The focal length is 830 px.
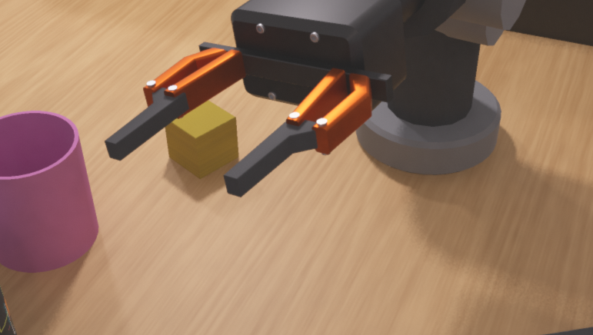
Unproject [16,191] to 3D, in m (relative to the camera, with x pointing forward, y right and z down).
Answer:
(0.575, -0.196, 0.017)

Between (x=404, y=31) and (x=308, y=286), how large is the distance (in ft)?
0.67

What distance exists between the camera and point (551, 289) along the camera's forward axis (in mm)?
605

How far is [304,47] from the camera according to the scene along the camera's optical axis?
16.61 inches

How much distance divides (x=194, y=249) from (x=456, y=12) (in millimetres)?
268

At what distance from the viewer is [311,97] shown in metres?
0.39

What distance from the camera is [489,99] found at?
739mm

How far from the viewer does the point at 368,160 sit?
2.388ft

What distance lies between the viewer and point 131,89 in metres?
0.82

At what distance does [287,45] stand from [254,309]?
0.771ft

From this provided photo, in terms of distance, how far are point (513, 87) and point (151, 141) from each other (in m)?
0.36

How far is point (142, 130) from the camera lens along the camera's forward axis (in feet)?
1.30

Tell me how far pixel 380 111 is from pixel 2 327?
14.91 inches

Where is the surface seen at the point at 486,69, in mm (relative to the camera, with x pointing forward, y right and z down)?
(845, 194, -100)

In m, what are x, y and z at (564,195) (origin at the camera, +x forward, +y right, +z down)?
(0.688, 0.222, 0.023)

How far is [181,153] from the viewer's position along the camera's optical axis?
71.3cm

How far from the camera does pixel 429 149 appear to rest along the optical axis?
0.69 m
